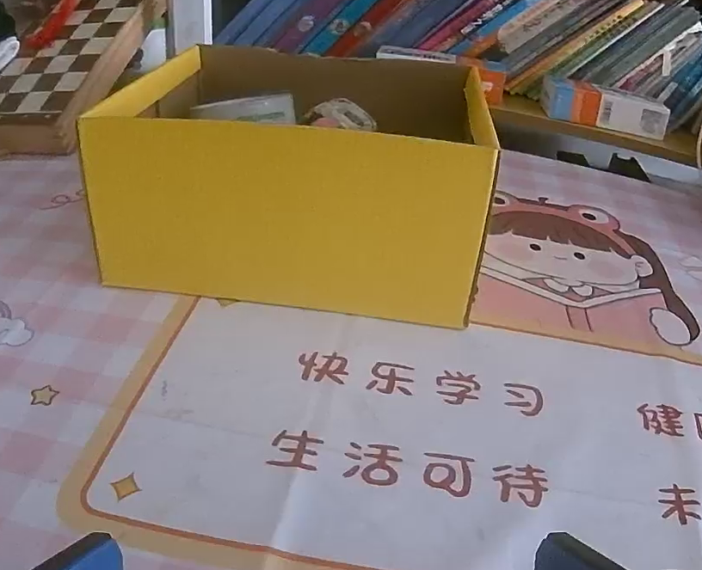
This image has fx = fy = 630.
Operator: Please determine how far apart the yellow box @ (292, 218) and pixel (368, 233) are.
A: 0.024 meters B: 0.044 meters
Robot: B
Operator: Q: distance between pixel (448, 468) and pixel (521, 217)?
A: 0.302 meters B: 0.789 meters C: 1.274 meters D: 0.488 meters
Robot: A
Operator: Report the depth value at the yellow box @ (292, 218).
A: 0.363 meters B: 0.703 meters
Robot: A
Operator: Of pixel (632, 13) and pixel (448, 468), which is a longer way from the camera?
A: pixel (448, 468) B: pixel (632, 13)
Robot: B
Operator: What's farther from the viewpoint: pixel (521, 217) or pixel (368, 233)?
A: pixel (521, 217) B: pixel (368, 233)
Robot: A
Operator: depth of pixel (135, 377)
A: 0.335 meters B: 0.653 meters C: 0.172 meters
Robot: A
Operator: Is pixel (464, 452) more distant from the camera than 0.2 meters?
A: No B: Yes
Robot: B
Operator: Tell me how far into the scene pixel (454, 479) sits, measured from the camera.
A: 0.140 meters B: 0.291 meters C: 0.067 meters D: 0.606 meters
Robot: B
